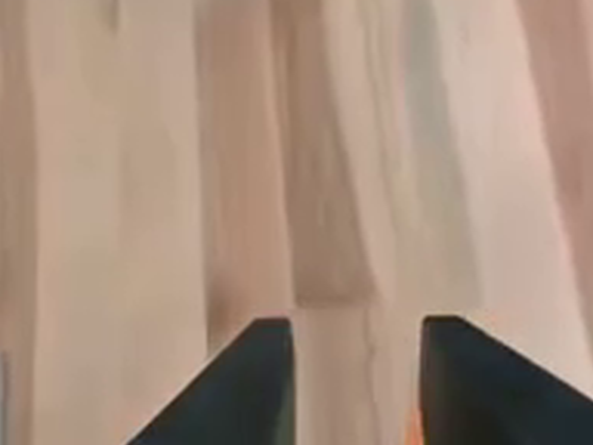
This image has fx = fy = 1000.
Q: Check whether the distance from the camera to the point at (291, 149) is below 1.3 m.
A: Yes.
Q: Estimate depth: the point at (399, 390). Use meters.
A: Around 0.464 m.
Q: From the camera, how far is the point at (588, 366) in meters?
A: Around 0.456 m.
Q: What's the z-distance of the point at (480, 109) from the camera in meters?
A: Around 0.513 m.
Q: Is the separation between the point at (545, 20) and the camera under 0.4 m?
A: No.
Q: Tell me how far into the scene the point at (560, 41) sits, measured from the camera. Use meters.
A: Around 0.522 m.
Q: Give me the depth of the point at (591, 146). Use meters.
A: Around 0.497 m.
